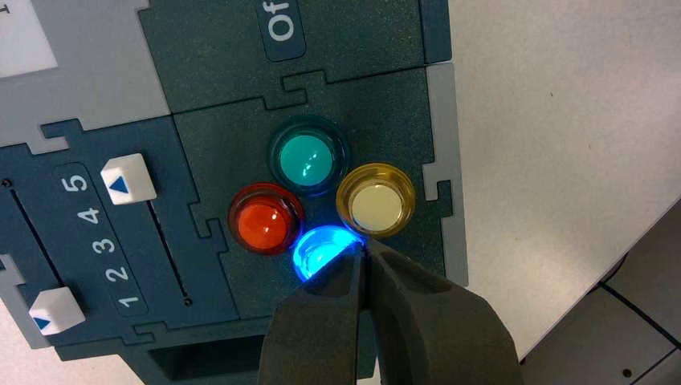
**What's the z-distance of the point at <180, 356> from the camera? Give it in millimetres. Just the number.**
197

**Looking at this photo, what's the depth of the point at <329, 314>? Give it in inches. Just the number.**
3.1

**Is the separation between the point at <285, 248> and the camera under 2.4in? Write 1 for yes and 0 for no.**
0

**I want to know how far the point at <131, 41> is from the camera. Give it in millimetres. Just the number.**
129

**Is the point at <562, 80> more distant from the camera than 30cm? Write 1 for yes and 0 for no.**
0

